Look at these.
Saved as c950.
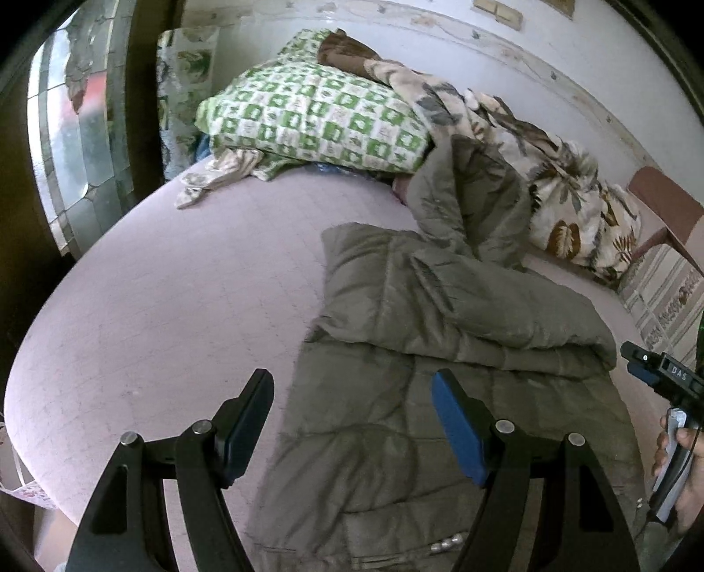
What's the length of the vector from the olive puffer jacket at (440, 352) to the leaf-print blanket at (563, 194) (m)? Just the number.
0.667
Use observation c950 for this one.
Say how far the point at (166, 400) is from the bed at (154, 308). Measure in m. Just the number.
0.122
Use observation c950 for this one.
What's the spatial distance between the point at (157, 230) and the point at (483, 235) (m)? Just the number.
0.602
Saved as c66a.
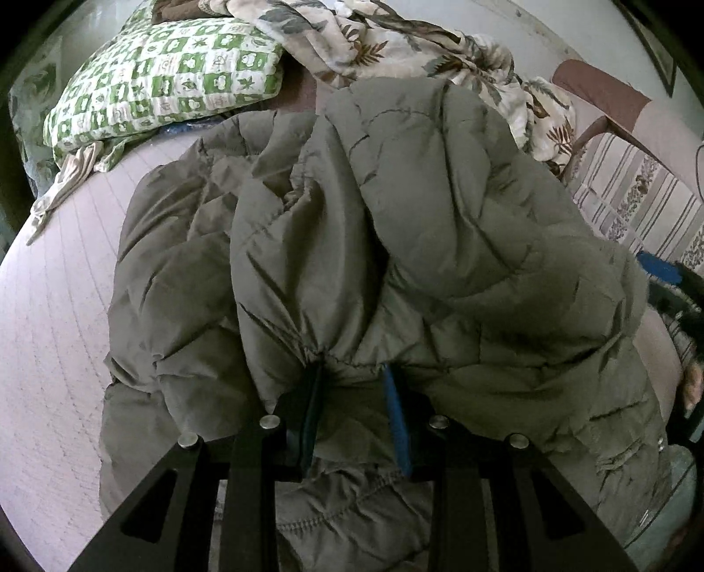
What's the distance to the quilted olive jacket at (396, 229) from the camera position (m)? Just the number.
0.093
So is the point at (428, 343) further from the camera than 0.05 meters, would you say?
yes
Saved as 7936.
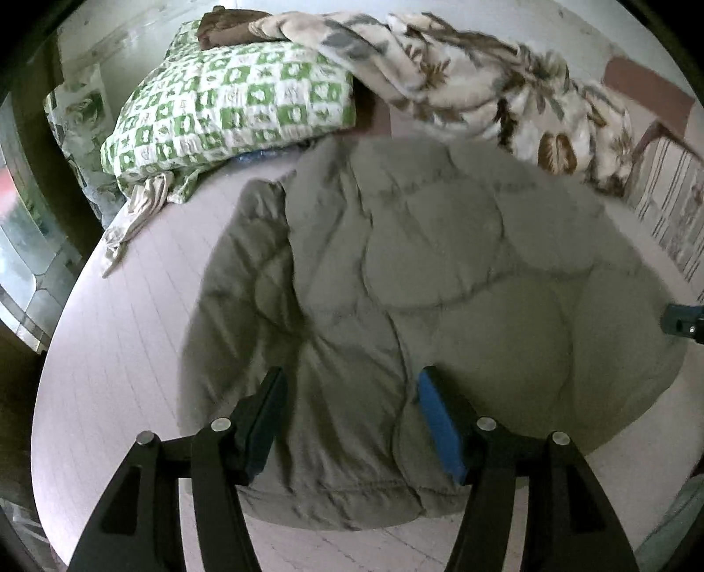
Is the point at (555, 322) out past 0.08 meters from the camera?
yes
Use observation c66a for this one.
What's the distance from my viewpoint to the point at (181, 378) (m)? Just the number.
0.097
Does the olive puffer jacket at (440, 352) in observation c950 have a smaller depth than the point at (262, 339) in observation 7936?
no
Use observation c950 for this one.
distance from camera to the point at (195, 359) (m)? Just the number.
0.232
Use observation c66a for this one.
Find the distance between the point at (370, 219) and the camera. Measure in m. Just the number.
0.109
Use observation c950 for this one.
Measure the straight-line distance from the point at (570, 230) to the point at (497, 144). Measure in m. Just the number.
0.303
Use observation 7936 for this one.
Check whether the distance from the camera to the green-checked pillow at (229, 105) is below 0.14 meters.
no
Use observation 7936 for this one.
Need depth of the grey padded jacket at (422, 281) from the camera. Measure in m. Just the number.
0.148
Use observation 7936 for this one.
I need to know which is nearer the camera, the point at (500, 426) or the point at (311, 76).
point at (500, 426)
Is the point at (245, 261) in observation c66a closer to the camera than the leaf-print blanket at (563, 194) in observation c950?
yes
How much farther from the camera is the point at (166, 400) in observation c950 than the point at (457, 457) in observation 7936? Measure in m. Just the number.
0.128
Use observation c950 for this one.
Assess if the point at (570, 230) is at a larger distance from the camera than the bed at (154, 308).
yes
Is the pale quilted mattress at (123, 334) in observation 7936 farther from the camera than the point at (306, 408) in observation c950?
yes
